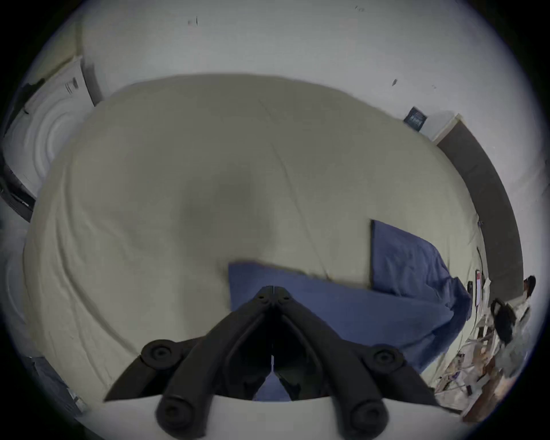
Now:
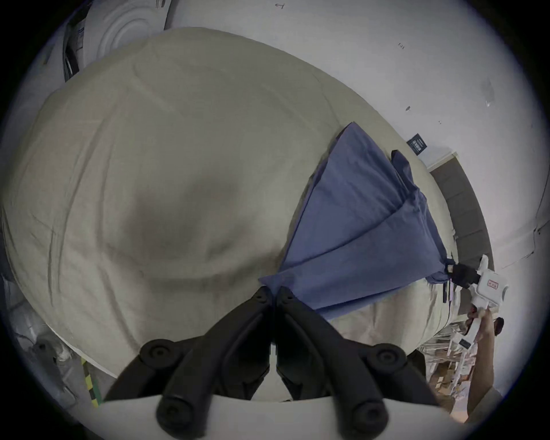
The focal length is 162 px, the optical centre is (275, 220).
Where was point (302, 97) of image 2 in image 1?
[231, 213]
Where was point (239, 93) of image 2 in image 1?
[147, 289]
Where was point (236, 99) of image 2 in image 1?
[149, 306]
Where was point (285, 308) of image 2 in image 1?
on the gripper
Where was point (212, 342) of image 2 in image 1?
on the gripper
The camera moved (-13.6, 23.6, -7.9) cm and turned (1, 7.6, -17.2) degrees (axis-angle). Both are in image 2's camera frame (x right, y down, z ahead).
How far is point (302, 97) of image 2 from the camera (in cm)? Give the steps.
Same point in image 1: (231, 213)
Lens distortion: too large to triangulate
Depth ≈ 27.8 cm
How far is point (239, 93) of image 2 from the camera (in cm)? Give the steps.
Same point in image 1: (147, 289)
Lens distortion: too large to triangulate
Depth ≈ 20.2 cm
